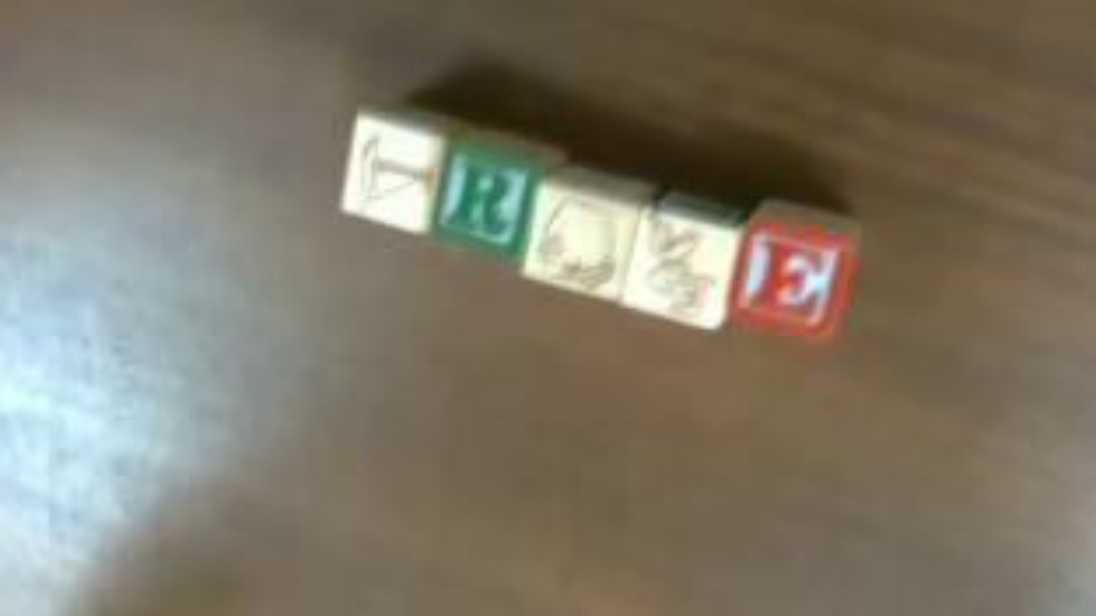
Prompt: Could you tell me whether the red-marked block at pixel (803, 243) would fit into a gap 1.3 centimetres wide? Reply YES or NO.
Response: NO.

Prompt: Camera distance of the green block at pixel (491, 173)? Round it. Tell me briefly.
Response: Approximately 33 centimetres.

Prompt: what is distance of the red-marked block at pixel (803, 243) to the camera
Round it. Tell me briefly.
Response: Around 31 centimetres.

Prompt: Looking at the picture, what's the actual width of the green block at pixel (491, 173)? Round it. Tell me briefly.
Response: Something like 3 centimetres.

